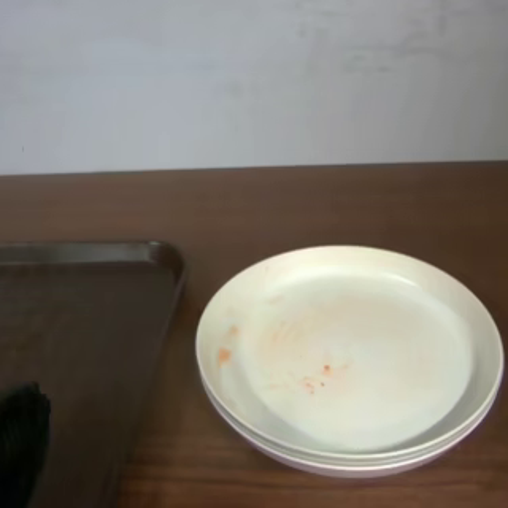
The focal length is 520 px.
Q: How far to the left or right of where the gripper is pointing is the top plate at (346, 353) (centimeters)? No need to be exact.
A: right: 4 centimeters
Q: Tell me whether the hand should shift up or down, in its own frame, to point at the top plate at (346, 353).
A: down
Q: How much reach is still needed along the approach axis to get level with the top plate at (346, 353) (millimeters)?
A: ~196 millimeters
